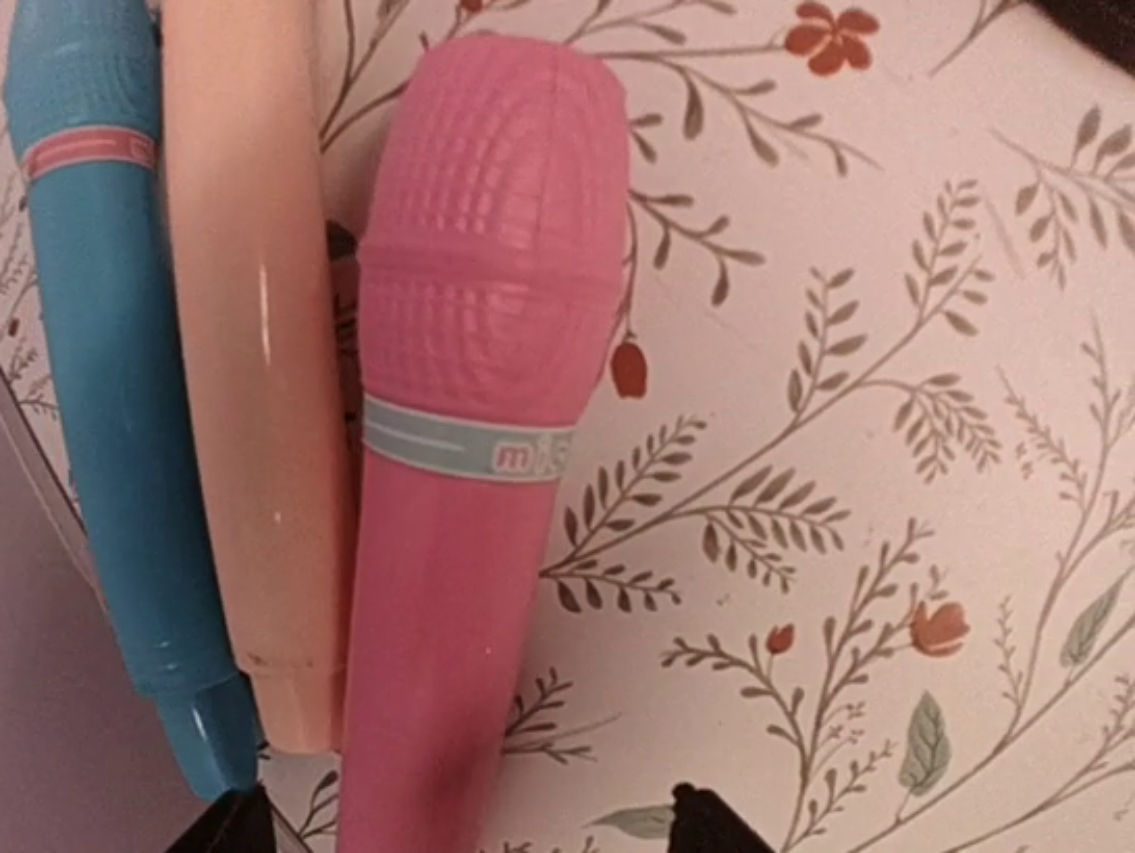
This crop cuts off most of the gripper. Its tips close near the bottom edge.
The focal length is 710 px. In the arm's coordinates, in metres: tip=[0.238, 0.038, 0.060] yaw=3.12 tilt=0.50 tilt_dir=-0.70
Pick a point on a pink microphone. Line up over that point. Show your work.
Pink microphone: pixel (493, 250)
Going straight down, the gripper lands at: (573, 678)
Error right in the picture: about -0.003 m
Error up in the picture: about 0.082 m
Picture right, in the arm's axes = (cos(yaw), sin(yaw)) = (cos(3.12), sin(3.12)) = (-1.000, 0.022)
Picture up, in the arm's axes = (-sin(yaw), cos(yaw)) = (-0.022, -1.000)
Move = error right * picture right + error up * picture up = -0.003 * (-1.000, 0.022) + 0.082 * (-0.022, -1.000) = (0.001, -0.082) m
New position = tip + move = (0.238, 0.038) + (0.001, -0.082) = (0.239, -0.044) m
Distance to move = sqrt(0.001^2 + (-0.082)^2) = 0.082 m
Lined up before the move (within 0.02 m)? 0.082 >= 0.02, so no
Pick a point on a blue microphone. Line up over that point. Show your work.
Blue microphone: pixel (82, 82)
Going straight down, the gripper lands at: (573, 678)
Error right in the picture: about -0.112 m
Error up in the picture: about 0.140 m
Picture right, in the arm's axes = (cos(yaw), sin(yaw)) = (cos(3.12), sin(3.12)) = (-1.000, 0.022)
Picture up, in the arm's axes = (-sin(yaw), cos(yaw)) = (-0.022, -1.000)
Move = error right * picture right + error up * picture up = -0.112 * (-1.000, 0.022) + 0.140 * (-0.022, -1.000) = (0.109, -0.142) m
New position = tip + move = (0.238, 0.038) + (0.109, -0.142) = (0.347, -0.104) m
Distance to move = sqrt(0.109^2 + (-0.142)^2) = 0.179 m
Lined up before the move (within 0.02 m)? 0.179 >= 0.02, so no
